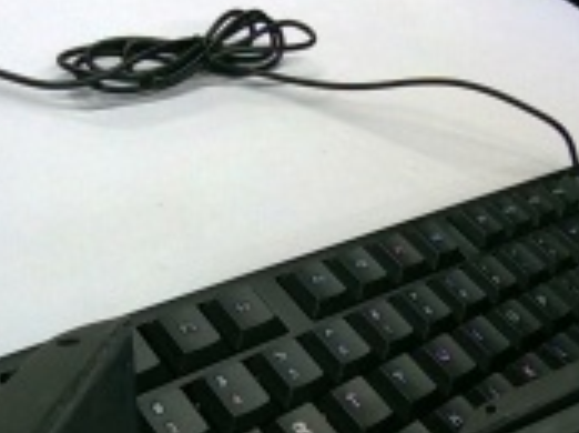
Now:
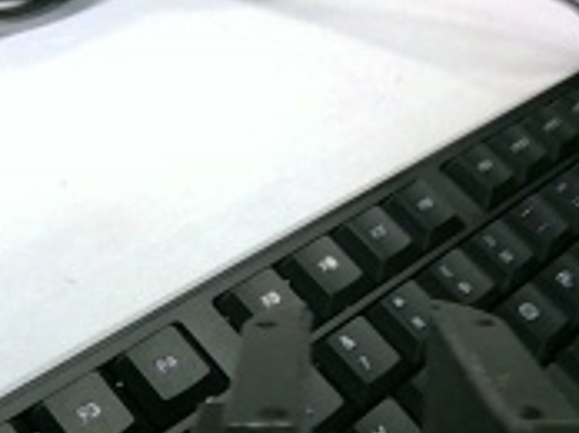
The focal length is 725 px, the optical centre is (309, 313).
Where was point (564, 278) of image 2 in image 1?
[541, 299]
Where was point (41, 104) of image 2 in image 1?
[145, 153]
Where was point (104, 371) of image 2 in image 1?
[201, 306]
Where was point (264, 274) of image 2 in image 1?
[315, 264]
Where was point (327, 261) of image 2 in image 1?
[361, 262]
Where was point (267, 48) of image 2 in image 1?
[315, 135]
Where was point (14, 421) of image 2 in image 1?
[139, 326]
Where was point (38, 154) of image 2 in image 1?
[142, 184]
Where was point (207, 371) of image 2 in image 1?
[271, 317]
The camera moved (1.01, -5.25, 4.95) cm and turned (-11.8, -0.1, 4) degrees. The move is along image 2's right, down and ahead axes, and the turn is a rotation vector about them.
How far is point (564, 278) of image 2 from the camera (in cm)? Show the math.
Match in image 1: (541, 299)
Lens distortion: small
Without the rotation = (541, 299) rotated by (11.8, 0.1, -4) degrees = (542, 130)
Parallax in y = 130 - 278 = -148 px
Pixels from centre = 130 - 313 = -183 px
Depth = (focal length · move down - pixels from centre · move ahead) / parallax = (725 · (-5.25) - (-183) · 4.95) / (-148) = (-3806.25 - (-905.85)) / (-148) = -2900.4 / (-148) = 19.6 cm
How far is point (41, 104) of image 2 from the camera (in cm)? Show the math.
Match in image 1: (145, 153)
Lens distortion: small
Without the rotation = (145, 153) rotated by (11.8, 0.1, -4) degrees = (118, 0)
Parallax in y = 0 - 104 = -104 px
Pixels from centre = 0 - 313 = -313 px
Depth = (focal length · move down - pixels from centre · move ahead) / parallax = (725 · (-5.25) - (-313) · 4.95) / (-104) = (-3806.25 - (-1549.35)) / (-104) = -2256.9 / (-104) = 21.7 cm
